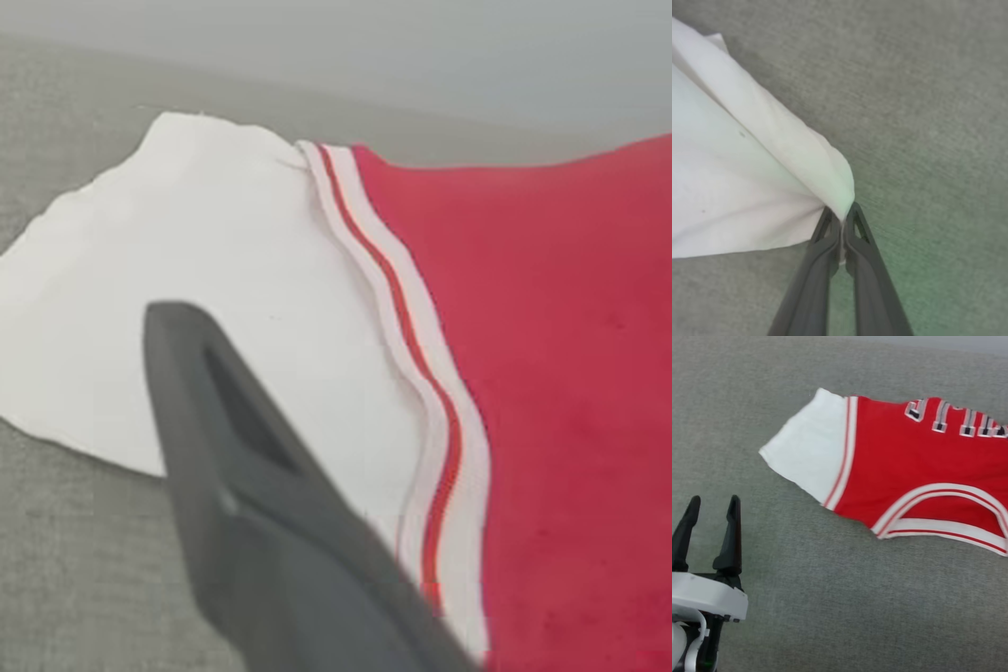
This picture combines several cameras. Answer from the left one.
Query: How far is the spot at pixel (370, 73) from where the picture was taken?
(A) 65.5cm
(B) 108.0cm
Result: A
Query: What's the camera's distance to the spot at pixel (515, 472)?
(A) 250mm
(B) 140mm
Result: A
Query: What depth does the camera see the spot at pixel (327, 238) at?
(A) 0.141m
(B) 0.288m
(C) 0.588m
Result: B
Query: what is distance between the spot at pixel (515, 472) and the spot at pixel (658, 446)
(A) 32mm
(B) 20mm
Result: A
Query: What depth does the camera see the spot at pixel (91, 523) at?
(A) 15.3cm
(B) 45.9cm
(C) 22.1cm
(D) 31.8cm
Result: C
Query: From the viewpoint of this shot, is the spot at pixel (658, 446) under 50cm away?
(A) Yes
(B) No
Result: A
